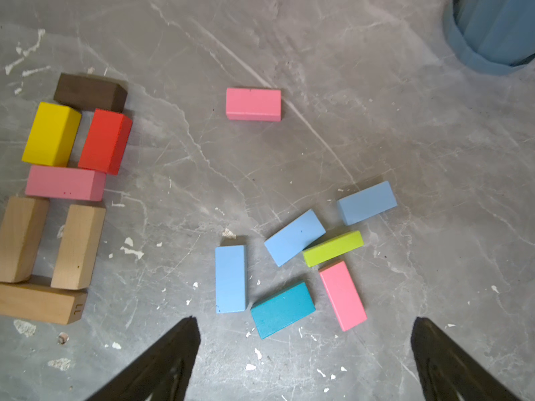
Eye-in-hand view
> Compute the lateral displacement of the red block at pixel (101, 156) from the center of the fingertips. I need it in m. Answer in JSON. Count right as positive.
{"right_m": -0.206}
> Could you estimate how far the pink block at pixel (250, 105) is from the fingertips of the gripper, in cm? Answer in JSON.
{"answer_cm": 22.4}
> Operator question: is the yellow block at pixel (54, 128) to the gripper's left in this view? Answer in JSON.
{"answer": true}
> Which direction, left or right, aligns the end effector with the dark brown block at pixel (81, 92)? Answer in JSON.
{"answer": "left"}
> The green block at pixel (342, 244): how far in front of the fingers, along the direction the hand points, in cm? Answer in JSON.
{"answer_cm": 12.2}
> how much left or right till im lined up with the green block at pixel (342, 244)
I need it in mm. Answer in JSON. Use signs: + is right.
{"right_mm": 40}
